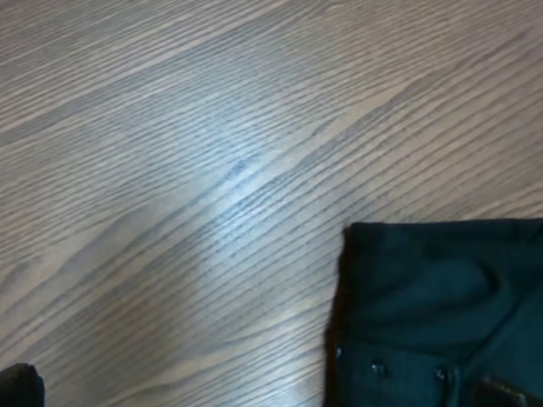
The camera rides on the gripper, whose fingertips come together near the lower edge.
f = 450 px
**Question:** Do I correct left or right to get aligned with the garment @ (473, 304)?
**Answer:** right

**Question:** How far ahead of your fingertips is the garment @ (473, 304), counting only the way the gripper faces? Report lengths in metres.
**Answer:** 0.177

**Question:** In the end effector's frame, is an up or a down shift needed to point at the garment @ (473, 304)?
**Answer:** down

